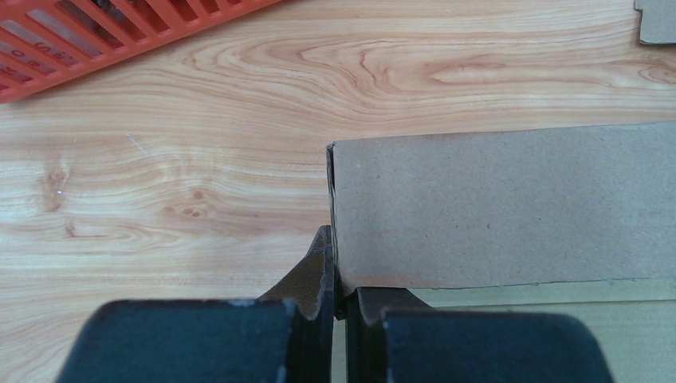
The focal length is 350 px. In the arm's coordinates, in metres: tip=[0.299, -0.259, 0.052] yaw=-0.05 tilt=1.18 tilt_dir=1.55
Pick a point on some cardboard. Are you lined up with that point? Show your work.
Cardboard: pixel (528, 207)
Where the gripper would land, going straight down: (340, 235)
Error right in the image ~ 0.056 m
Error up in the image ~ -0.001 m
Image right, in the arm's axes = (cos(yaw), sin(yaw)) = (cos(-0.05), sin(-0.05)) = (0.999, -0.050)
Image up, in the arm's axes = (-sin(yaw), cos(yaw)) = (0.050, 0.999)
Move = error right * image right + error up * image up = 0.056 * (0.999, -0.050) + (-0.001) * (0.050, 0.999) = (0.056, -0.004) m
New position = tip + move = (0.299, -0.259) + (0.056, -0.004) = (0.355, -0.263) m
Distance to move = sqrt(0.056**2 + (-0.004)**2) = 0.056 m
Lined up (within 0.02 m)? 0.056 >= 0.02, so no
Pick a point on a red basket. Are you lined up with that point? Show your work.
Red basket: pixel (66, 37)
Where the gripper would land, going straight down: (340, 235)
Error right in the image ~ -0.153 m
Error up in the image ~ 0.108 m
Image right, in the arm's axes = (cos(yaw), sin(yaw)) = (cos(-0.05), sin(-0.05)) = (0.999, -0.050)
Image up, in the arm's axes = (-sin(yaw), cos(yaw)) = (0.050, 0.999)
Move = error right * image right + error up * image up = -0.153 * (0.999, -0.050) + 0.108 * (0.050, 0.999) = (-0.147, 0.116) m
New position = tip + move = (0.299, -0.259) + (-0.147, 0.116) = (0.152, -0.143) m
Distance to move = sqrt((-0.147)**2 + 0.116**2) = 0.187 m
Lined up (within 0.02 m)? 0.187 >= 0.02, so no
